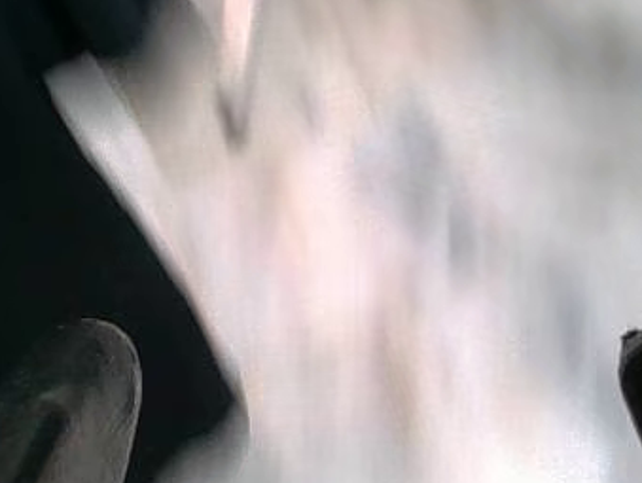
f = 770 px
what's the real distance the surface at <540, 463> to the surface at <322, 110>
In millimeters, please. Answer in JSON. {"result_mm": 496}
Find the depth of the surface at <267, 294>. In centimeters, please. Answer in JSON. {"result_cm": 85.9}
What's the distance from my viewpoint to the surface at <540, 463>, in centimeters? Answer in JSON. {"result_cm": 77.9}
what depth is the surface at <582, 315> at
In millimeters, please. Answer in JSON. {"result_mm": 856}
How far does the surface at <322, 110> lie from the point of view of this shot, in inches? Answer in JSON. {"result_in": 39.0}
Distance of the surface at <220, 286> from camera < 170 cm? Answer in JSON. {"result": true}
